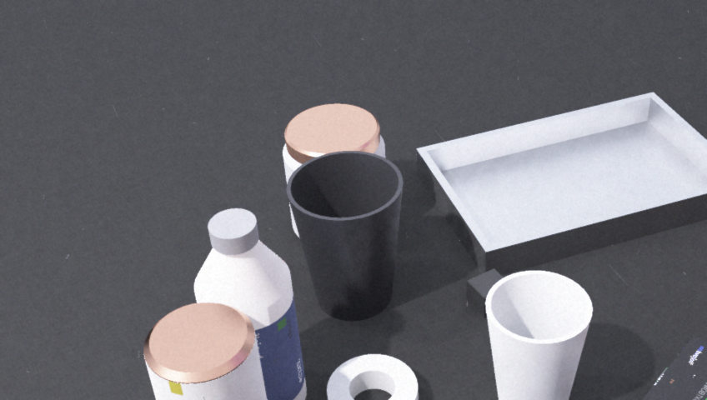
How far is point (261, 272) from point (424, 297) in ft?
0.64

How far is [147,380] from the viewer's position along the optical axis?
0.73 metres

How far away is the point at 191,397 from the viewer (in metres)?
0.57

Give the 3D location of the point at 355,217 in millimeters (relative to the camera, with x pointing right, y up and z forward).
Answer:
(1, -12, 688)

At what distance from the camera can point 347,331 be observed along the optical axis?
0.75 m

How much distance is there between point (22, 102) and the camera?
3.476ft

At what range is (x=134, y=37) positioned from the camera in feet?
3.80

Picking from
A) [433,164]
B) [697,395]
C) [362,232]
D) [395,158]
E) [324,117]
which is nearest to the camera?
[697,395]

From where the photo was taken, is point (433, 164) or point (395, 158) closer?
point (433, 164)

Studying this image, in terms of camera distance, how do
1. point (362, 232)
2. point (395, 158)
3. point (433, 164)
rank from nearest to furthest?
point (362, 232) → point (433, 164) → point (395, 158)

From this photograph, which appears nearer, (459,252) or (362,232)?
(362,232)

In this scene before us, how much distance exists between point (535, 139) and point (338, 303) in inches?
10.98

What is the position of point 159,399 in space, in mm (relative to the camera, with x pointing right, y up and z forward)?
(-115, -118, 590)

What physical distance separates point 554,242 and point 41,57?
2.135ft

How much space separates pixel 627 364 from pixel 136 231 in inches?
16.78

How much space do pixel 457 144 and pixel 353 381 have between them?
283 mm

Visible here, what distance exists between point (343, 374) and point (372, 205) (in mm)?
141

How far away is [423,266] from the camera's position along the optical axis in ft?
2.65

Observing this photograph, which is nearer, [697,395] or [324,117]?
[697,395]

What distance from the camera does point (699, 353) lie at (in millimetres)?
676

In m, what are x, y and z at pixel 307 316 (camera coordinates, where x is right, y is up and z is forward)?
(-0.036, -0.090, 0.770)

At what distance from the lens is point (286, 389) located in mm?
673

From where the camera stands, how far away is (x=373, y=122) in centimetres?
80.0
